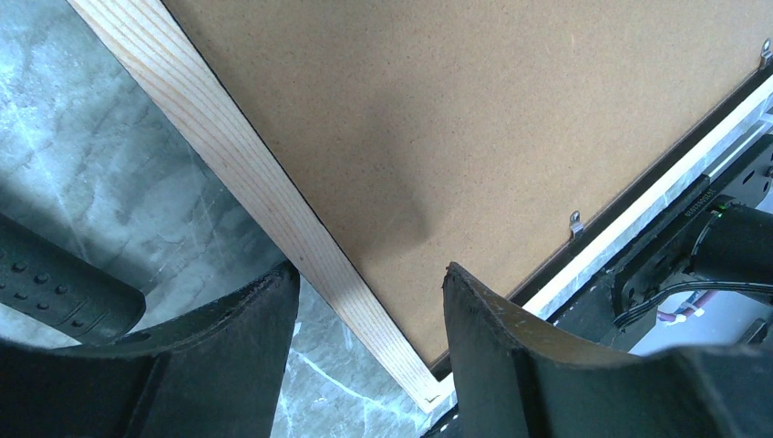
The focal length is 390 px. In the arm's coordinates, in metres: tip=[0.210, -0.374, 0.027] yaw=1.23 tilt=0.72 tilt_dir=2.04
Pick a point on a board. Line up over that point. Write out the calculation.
Board: pixel (474, 118)
Going straight down, the gripper lands at: (364, 263)
Offset right in the picture ≈ 0.047 m
Offset up in the picture ≈ 0.053 m
Picture right, in the arm's axes = (cos(yaw), sin(yaw)) = (cos(1.23), sin(1.23)) = (0.334, 0.942)
Picture up, in the arm's axes = (-sin(yaw), cos(yaw)) = (-0.942, 0.334)
Move = offset right × picture right + offset up × picture up = 0.047 × (0.334, 0.942) + 0.053 × (-0.942, 0.334) = (-0.034, 0.062) m
Target = tip + move = (0.210, -0.374) + (-0.034, 0.062) = (0.176, -0.312) m
Distance to move = √((-0.034)² + 0.062²) = 0.071 m
Lined up before the move (within 0.02 m)? 0.071 ≥ 0.02, so no
